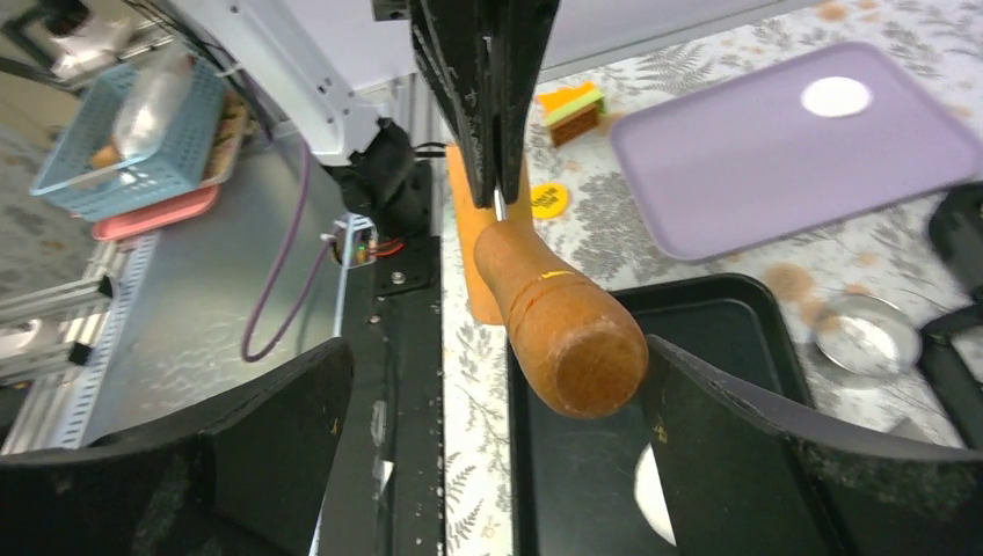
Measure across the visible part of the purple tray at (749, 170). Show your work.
True span ≈ 31.1 cm
Edges: (636, 200), (935, 100)
Apparent span = √((935 - 636)² + (200 - 100)²) = 315 px
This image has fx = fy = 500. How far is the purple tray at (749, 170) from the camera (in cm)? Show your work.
Depth = focal length · true span / apparent span = 500 · 31.1 / 315 = 49.4 cm
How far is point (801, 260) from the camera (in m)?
0.463
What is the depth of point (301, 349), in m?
0.573
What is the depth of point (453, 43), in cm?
17.4
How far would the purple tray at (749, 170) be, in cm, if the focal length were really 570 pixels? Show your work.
Depth = focal length · true span / apparent span = 570 · 31.1 / 315 = 56.3 cm
